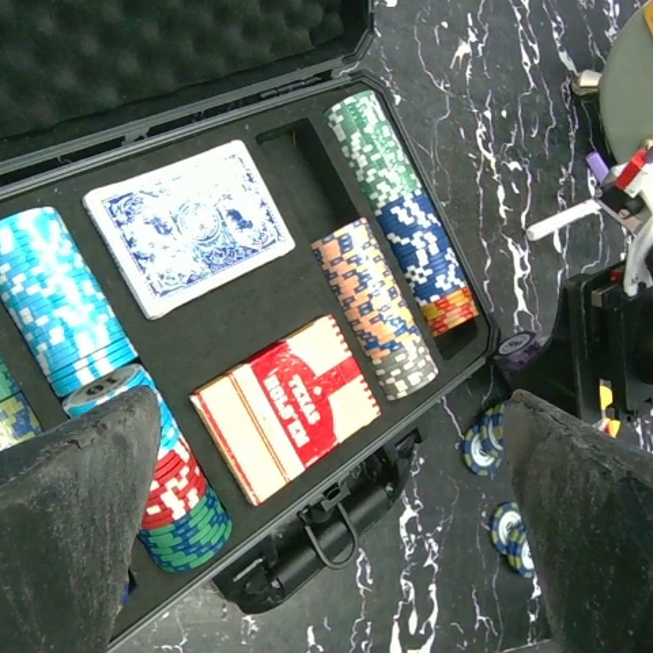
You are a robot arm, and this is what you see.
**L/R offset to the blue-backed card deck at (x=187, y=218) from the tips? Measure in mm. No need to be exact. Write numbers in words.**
Left: seventy-five millimetres

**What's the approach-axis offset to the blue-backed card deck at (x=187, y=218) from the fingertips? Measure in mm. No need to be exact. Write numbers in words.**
One hundred fifty-two millimetres

